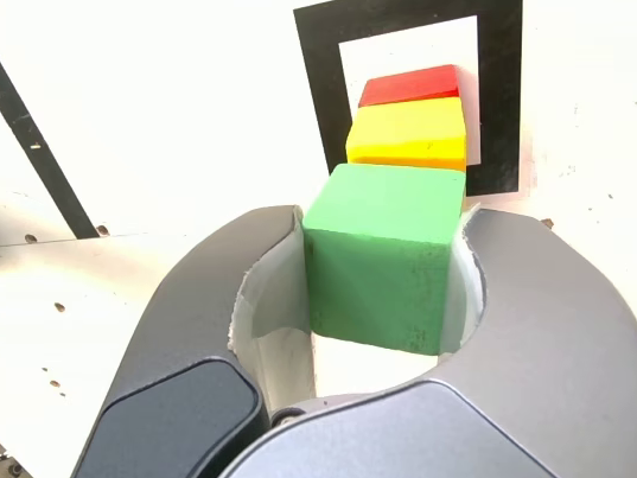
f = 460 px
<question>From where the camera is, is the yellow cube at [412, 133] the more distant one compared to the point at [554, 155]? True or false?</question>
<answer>False.</answer>
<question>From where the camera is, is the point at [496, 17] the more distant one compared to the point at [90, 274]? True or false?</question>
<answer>False.</answer>
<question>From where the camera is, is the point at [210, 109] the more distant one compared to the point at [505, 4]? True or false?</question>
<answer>True.</answer>
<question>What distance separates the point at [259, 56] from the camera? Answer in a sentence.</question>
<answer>The image puts the point at [259, 56] at a depth of 0.229 metres.</answer>
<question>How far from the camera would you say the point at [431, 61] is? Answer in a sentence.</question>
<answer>Measured from the camera, the point at [431, 61] is 0.217 metres away.</answer>
